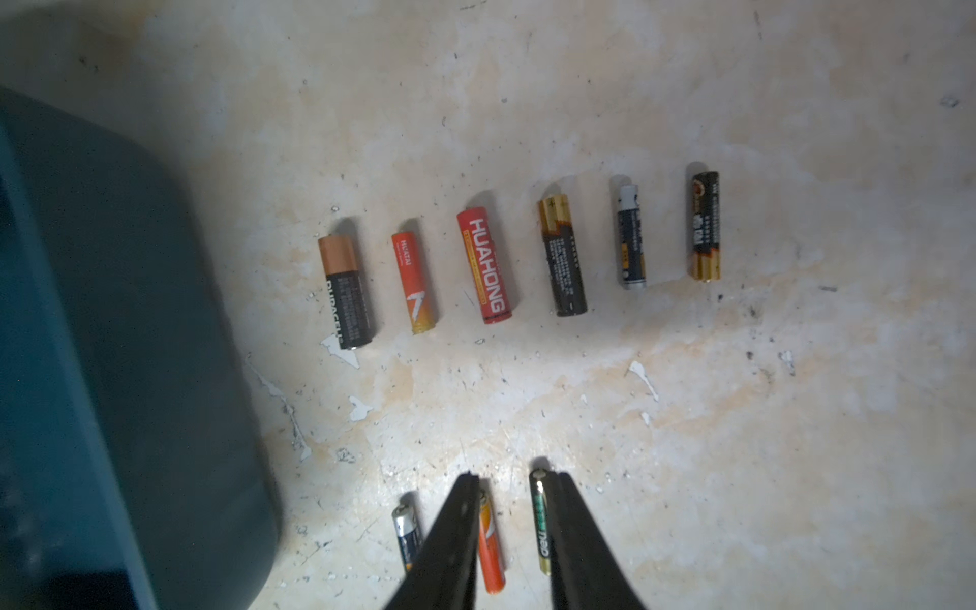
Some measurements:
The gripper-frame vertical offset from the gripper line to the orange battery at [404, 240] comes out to 1.7 in up.
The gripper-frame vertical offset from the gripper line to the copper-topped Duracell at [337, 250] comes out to 1.5 in up.
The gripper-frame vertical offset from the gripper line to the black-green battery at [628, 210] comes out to 2.1 in up.
